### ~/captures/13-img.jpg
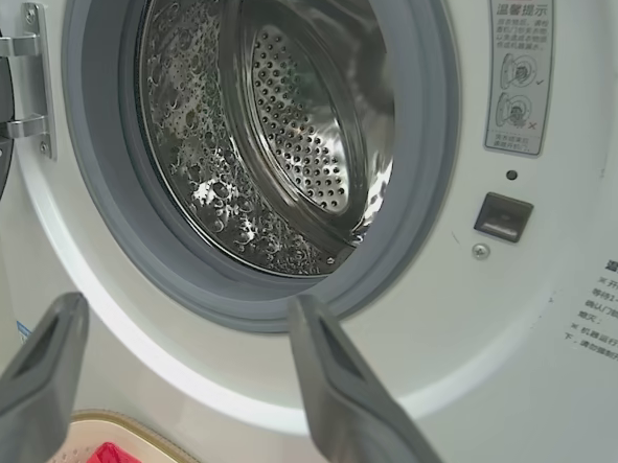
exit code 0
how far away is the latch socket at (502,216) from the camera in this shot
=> ~28.9 centimeters.
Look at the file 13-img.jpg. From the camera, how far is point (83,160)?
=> ~43.6 centimeters.
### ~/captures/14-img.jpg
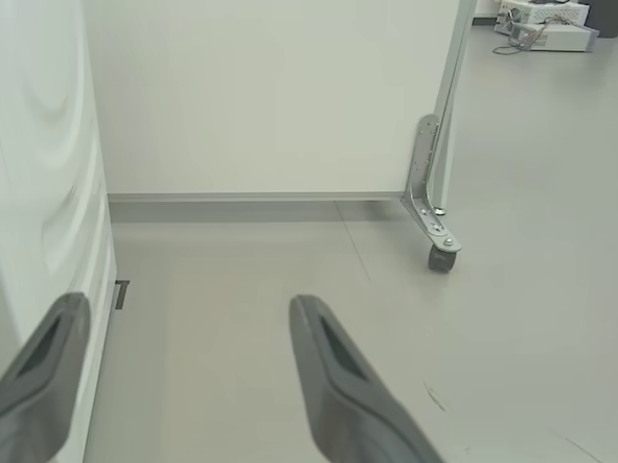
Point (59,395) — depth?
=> ~7.3 centimeters.
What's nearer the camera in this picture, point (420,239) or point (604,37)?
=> Point (420,239).
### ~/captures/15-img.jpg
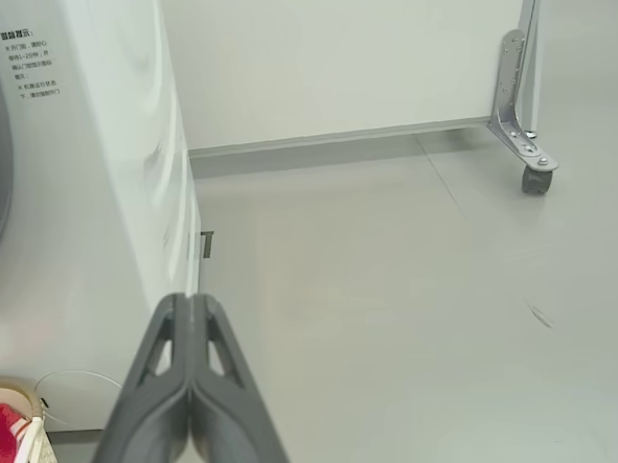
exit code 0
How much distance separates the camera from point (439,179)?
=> ~105.4 centimeters.
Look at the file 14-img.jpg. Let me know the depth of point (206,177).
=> ~100.1 centimeters.
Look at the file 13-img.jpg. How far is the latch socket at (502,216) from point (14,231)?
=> ~47.0 centimeters.
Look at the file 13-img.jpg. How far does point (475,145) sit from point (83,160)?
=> ~31.7 centimeters.
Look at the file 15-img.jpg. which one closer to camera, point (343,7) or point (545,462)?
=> Point (545,462).
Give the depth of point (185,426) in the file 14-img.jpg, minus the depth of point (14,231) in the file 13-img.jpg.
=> 10.8 centimeters.
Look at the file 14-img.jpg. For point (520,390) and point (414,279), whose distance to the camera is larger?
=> Point (414,279).
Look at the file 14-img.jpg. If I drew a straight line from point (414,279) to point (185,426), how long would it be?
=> ~50.1 centimeters.
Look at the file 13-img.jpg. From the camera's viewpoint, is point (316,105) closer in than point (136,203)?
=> No.
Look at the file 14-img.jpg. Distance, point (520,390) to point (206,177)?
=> ~61.4 centimeters.
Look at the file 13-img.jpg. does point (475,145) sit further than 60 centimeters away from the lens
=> No.
